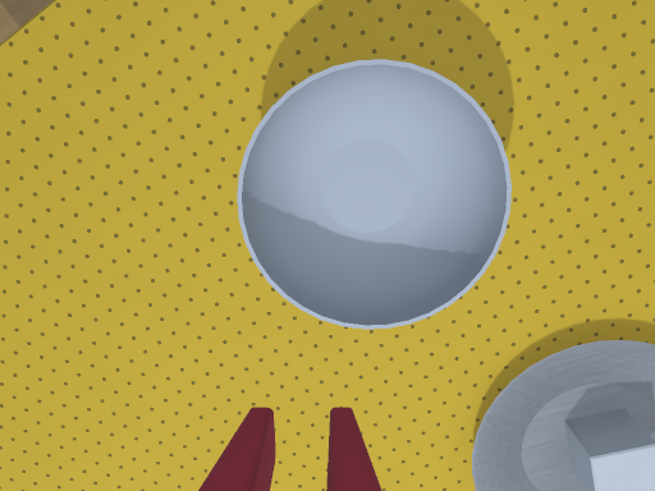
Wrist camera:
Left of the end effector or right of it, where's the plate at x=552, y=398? right
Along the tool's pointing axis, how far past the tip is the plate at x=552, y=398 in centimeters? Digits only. 31.4
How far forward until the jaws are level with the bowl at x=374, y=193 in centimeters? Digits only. 31.4
